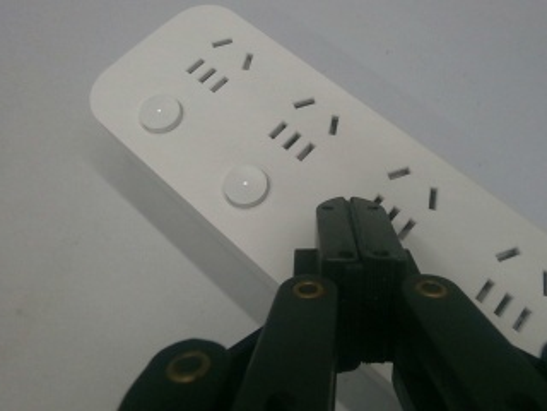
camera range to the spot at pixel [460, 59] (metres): 0.169
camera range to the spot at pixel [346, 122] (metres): 0.126
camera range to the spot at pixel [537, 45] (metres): 0.168
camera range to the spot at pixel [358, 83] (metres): 0.169
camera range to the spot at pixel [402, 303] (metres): 0.068
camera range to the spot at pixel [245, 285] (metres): 0.142
